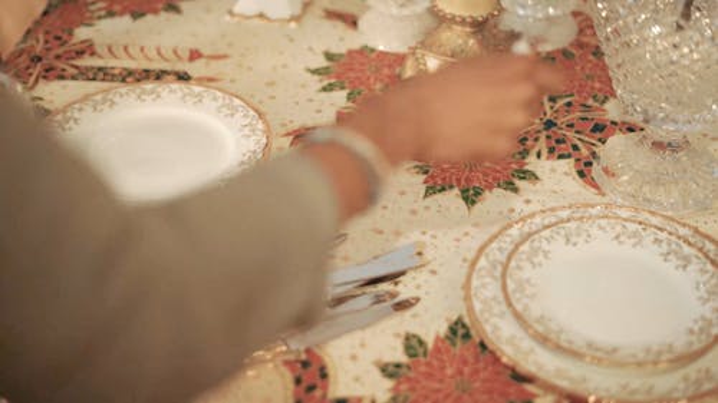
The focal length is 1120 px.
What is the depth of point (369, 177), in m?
1.01
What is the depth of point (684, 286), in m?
1.18
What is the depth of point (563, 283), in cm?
118.7
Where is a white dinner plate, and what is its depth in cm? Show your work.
Location: (164, 138)
Endpoints: (61, 135), (267, 141)
Size in pixels = √((267 - 61)² + (141 - 135)²) = 206 px
Physical size ≈ 25.5 cm
Depth = focal length × physical size / size in pixels = 1120 × 25.5 / 206 = 138.6 cm
